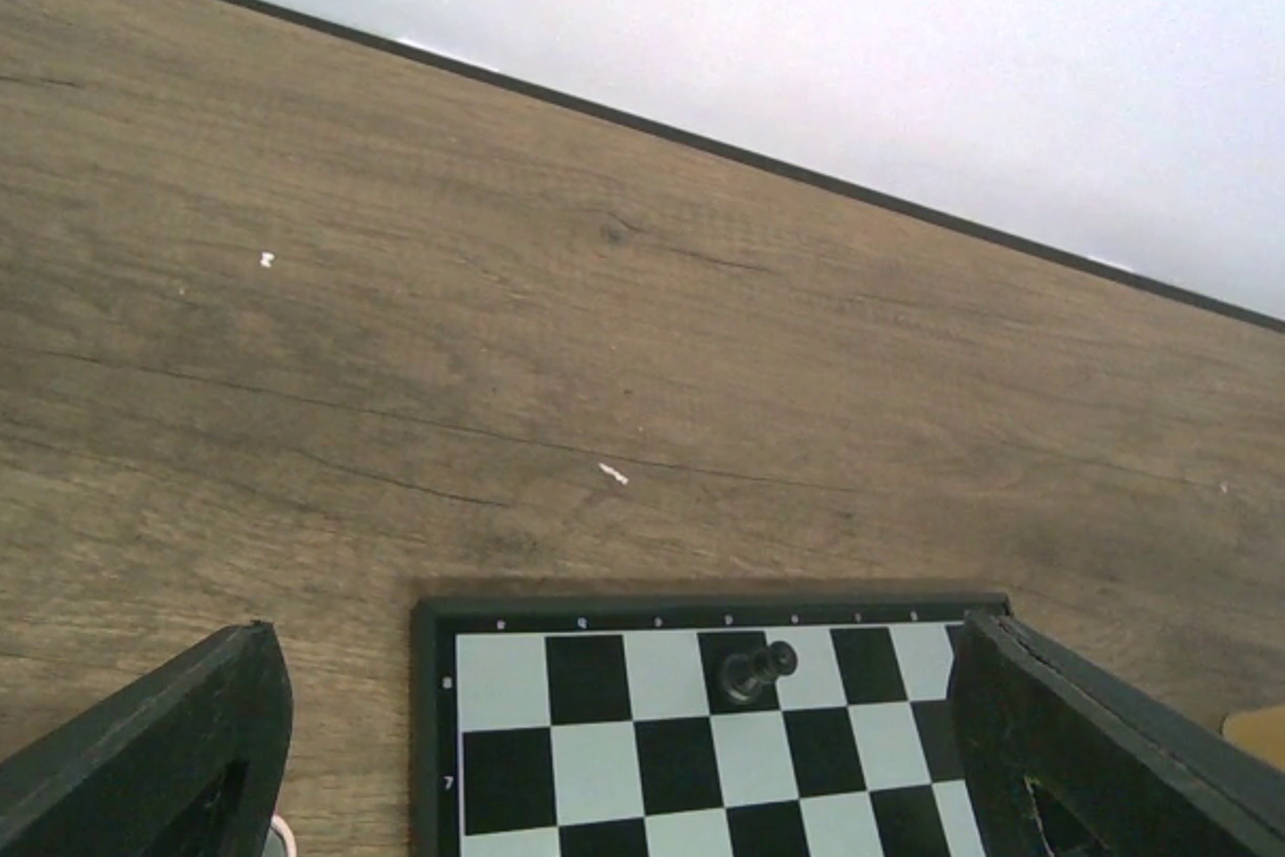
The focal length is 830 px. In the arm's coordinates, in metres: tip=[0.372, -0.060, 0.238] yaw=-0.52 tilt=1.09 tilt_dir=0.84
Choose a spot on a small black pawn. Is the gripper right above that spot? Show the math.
Small black pawn: at (750, 669)
Spot straight below the gripper: (375, 851)
Offset right in the picture ≈ 0.133 m
Offset up in the picture ≈ 0.065 m
Picture right, in the arm's axes = (cos(yaw), sin(yaw)) = (cos(-0.52), sin(-0.52)) = (0.868, -0.497)
Picture up, in the arm's axes = (-sin(yaw), cos(yaw)) = (0.497, 0.868)
Move = offset right · picture right + offset up · picture up = 0.133 · (0.868, -0.497) + 0.065 · (0.497, 0.868) = (0.148, -0.010) m
New position = tip + move = (0.372, -0.060) + (0.148, -0.010) = (0.520, -0.070) m
Distance to move = √(0.148² + (-0.010)²) = 0.148 m
Lined up (within 0.02 m)? 0.148 ≥ 0.02, so no
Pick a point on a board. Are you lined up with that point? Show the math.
Board: at (581, 737)
Spot straight below the gripper: (375, 851)
Offset right in the picture ≈ 0.064 m
Offset up in the picture ≈ 0.035 m
Picture right, in the arm's axes = (cos(yaw), sin(yaw)) = (cos(-0.52), sin(-0.52)) = (0.868, -0.497)
Picture up, in the arm's axes = (-sin(yaw), cos(yaw)) = (0.497, 0.868)
Move = offset right · picture right + offset up · picture up = 0.064 · (0.868, -0.497) + 0.035 · (0.497, 0.868) = (0.073, -0.001) m
New position = tip + move = (0.372, -0.060) + (0.073, -0.001) = (0.445, -0.061) m
Distance to move = √(0.073² + (-0.001)²) = 0.073 m
Lined up (within 0.02 m)? 0.073 ≥ 0.02, so no
